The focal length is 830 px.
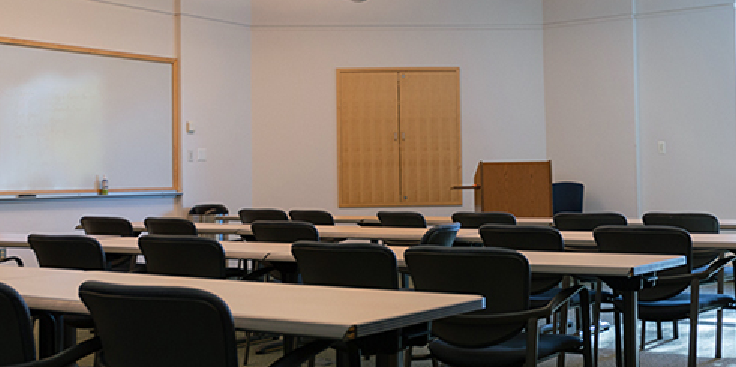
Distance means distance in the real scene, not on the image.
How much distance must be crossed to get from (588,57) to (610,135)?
899 millimetres

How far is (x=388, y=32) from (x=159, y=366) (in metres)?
7.94

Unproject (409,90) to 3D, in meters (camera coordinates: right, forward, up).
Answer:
(0.47, 9.38, 1.04)

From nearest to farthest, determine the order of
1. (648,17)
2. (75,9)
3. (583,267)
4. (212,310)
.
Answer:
1. (212,310)
2. (583,267)
3. (75,9)
4. (648,17)

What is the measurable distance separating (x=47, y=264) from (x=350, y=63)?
5919mm

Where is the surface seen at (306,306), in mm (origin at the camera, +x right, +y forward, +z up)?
(-139, 1880, -278)

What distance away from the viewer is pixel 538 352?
8.83 feet

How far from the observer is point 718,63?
8534 millimetres

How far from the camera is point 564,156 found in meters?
9.39

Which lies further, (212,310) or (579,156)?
(579,156)

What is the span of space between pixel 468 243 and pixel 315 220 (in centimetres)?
170

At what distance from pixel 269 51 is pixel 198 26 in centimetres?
94

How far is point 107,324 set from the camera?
5.82 feet

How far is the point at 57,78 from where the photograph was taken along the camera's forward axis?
7.38 m

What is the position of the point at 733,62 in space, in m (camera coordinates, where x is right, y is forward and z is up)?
(3.70, 8.45, 1.23)

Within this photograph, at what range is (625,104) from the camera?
9.01m

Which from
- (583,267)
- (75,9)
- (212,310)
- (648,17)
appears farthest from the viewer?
(648,17)

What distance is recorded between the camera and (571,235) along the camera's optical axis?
424 centimetres

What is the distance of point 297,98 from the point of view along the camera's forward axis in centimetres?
928

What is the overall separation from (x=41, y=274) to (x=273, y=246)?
129 cm

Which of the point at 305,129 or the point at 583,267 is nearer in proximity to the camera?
the point at 583,267

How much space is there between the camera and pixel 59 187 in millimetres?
7413
